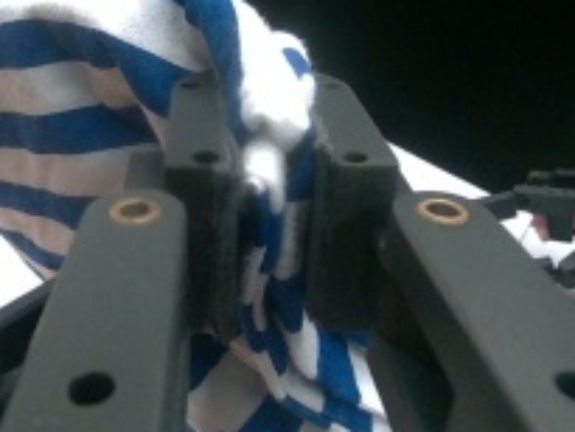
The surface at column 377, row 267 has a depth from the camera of 9 cm.
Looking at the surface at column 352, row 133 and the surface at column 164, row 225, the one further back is the surface at column 352, row 133.
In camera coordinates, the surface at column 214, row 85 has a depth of 10 cm.
